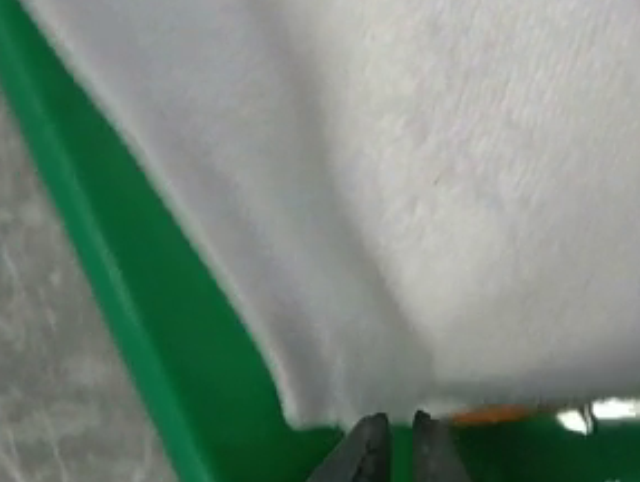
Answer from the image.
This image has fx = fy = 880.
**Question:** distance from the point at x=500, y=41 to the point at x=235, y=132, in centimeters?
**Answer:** 4.2 cm

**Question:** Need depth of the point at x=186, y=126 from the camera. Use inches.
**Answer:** 5.2 in

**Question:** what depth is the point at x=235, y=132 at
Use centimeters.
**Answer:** 13.4 cm

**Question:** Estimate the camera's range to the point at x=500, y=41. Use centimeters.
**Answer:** 11.7 cm

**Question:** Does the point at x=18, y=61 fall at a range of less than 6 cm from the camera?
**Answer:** no

